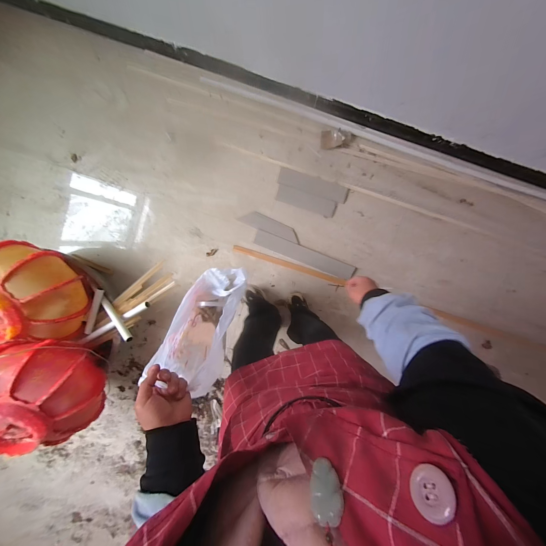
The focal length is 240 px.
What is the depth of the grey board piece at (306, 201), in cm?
112.0
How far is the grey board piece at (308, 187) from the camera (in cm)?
110.7
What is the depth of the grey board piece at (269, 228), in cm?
112.1
